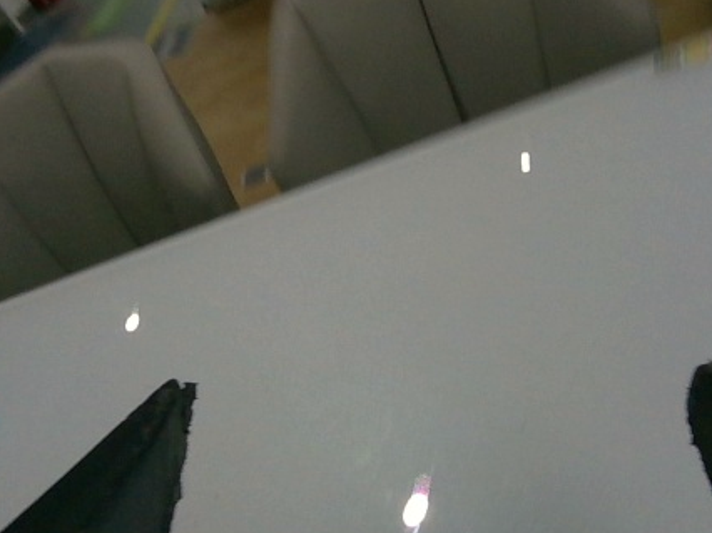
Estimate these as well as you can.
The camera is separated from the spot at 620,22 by 70.9 cm.
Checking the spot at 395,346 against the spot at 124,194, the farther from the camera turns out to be the spot at 124,194.
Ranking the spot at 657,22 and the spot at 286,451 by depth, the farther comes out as the spot at 657,22.
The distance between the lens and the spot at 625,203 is 54.8 cm.
